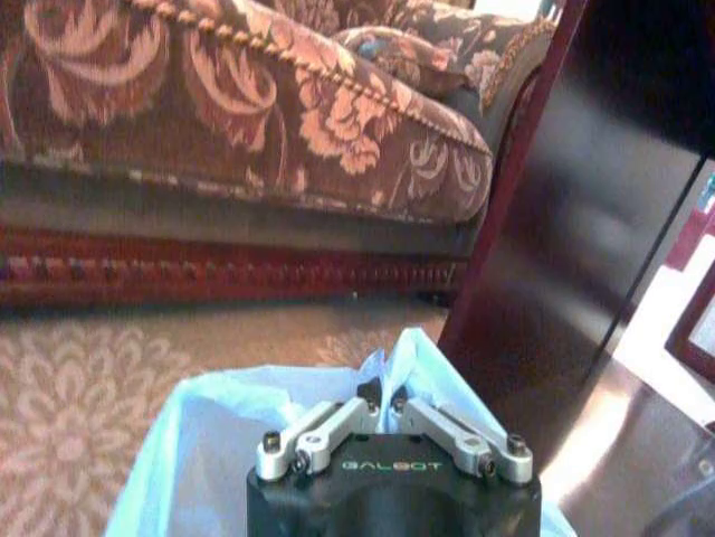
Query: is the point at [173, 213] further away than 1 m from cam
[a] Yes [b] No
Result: [b]
